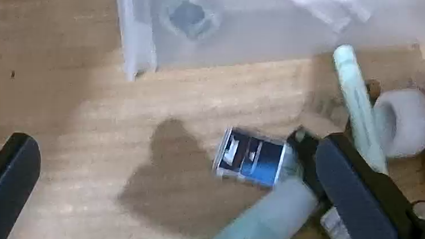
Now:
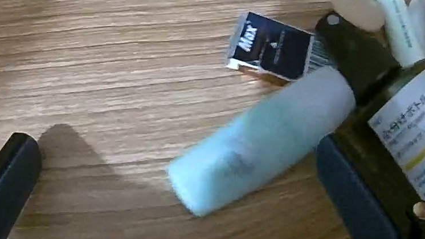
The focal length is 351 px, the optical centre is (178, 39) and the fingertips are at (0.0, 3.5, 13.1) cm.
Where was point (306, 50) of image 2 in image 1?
[278, 159]
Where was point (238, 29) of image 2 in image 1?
[224, 142]
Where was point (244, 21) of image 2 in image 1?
[229, 135]
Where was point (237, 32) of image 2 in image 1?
[223, 144]
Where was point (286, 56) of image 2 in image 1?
[262, 164]
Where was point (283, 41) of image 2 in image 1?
[260, 151]
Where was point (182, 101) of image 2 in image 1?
[179, 202]
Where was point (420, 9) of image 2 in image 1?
[381, 111]
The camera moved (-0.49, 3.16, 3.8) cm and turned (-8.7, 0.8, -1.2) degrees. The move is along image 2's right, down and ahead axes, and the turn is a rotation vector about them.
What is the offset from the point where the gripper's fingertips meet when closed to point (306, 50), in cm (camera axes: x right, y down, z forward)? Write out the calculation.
In image 1: (278, 159)
Lens distortion: too large to triangulate
Depth ≈ 14.0 cm
Right of the camera ≈ 5.4 cm
Down from the camera ≈ 0.5 cm
Offset = (right, down, depth) - fingertips = (5.4, 0.5, 14.0) - (0.0, 3.5, 13.1) = (5.4, -3.0, 0.9) cm
Between the fingers? no
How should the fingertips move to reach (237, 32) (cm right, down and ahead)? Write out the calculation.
In image 1: (223, 144)
Lens distortion: too large to triangulate
Depth ≈ 14.3 cm
Right of the camera = (x - centre x) × depth / focal length = (237 - 178) × 14.3 / 351 = 2.4 cm
Down from the camera = (y - centre y) × depth / focal length = (32 - 39) × 14.3 / 351 = -0.3 cm
Offset = (right, down, depth) - fingertips = (2.4, -0.3, 14.3) - (0.0, 3.5, 13.1) = (2.4, -3.8, 1.2) cm
Between the fingers? no
